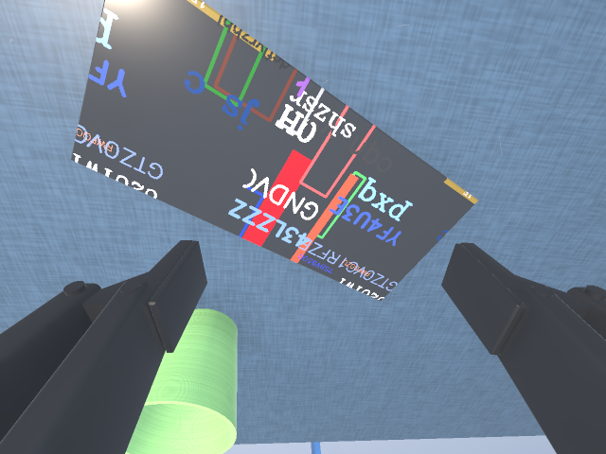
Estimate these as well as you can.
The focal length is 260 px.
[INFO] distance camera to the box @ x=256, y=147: 148 millimetres.
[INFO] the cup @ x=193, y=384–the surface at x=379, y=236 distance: 159 millimetres.
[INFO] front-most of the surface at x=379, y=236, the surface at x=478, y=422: The surface at x=379, y=236.
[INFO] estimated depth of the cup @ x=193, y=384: 167 millimetres.
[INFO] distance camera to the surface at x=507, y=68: 158 millimetres.
